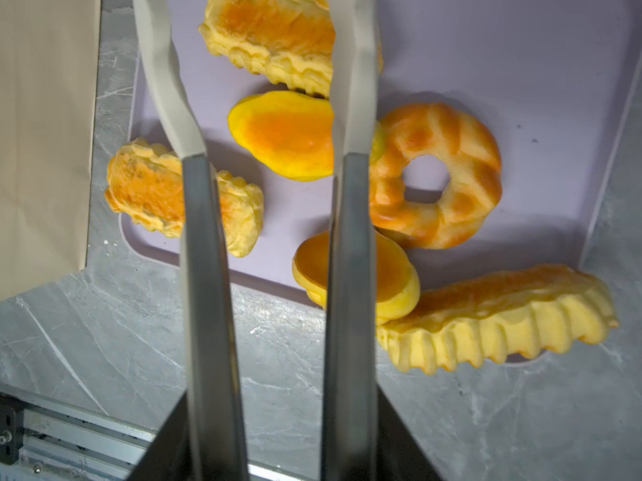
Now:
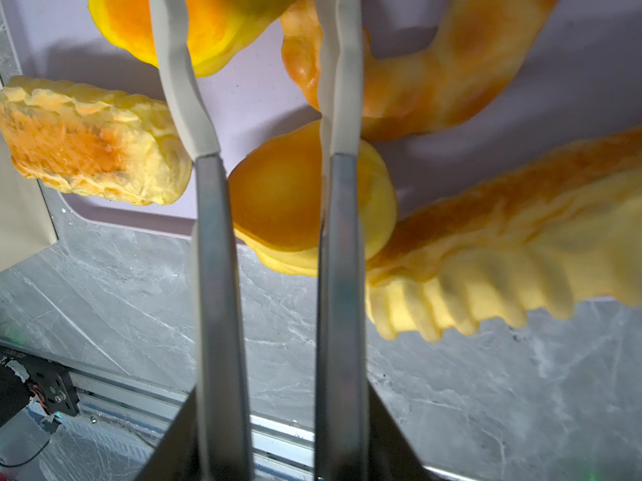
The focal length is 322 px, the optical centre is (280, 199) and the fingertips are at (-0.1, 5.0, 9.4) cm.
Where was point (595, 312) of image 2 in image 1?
[506, 377]
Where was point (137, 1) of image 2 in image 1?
[278, 130]
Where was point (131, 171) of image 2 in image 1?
[229, 228]
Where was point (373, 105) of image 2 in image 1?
[406, 226]
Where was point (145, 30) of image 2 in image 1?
[274, 144]
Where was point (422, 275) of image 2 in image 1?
[432, 329]
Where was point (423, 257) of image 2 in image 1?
[432, 319]
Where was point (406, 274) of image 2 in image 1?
[423, 327]
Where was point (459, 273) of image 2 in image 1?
[453, 330]
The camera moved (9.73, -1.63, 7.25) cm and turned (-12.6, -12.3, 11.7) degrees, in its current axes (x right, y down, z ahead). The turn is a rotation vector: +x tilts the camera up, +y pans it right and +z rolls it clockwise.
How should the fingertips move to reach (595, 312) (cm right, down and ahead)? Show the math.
Same point in image 1: (506, 377)
Lens distortion: small, but non-square pixels can throw off triangulation
Estimated depth: about 15.6 cm
Right of the camera: about 15.3 cm
Down from the camera: about 5.2 cm
Offset = (right, down, depth) - fingertips = (15.3, 5.2, 15.6) - (-0.1, 5.0, 9.4) = (15.4, 0.2, 6.2) cm
If I closed now, would that point be between the fingertips? no
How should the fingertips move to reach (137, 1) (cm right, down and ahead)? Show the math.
Same point in image 1: (278, 130)
Lens distortion: small
With the camera's turn undone = (278, 130) rotated by (12.6, 12.3, -11.7) degrees = (327, 44)
Disparity in x = 327 - 137 = 190 px
Pixels from centre = 327 - 280 = 47 px
Depth = (focal length * move right - pixels from centre * move ahead) / disparity = (322 * 9.73 - 47 * 7.25) / 190 = (3133.06 - 340.75) / 190 = 2792.31 / 190 = 14.7 cm
Right of the camera: about -6.6 cm
Down from the camera: about -8.5 cm
Offset = (right, down, depth) - fingertips = (-6.6, -8.5, 14.7) - (-0.1, 5.0, 9.4) = (-6.5, -13.5, 5.3) cm
If I closed now, would that point be between the fingertips? no
